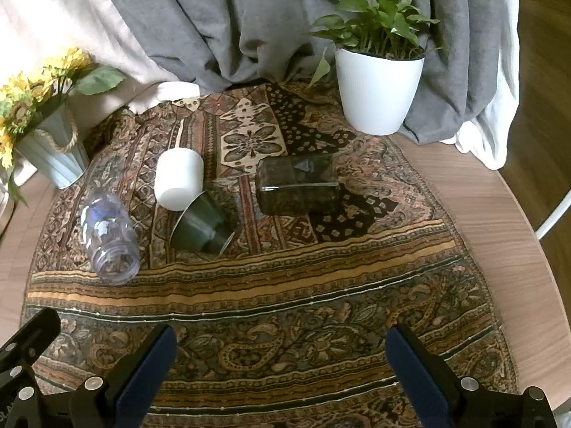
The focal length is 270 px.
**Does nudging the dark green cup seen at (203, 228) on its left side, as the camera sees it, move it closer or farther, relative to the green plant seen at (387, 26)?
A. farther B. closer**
B

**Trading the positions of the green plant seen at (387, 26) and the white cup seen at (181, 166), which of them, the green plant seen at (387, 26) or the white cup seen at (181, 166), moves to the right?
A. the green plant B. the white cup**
B

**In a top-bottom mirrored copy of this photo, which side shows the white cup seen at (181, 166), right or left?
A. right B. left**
B

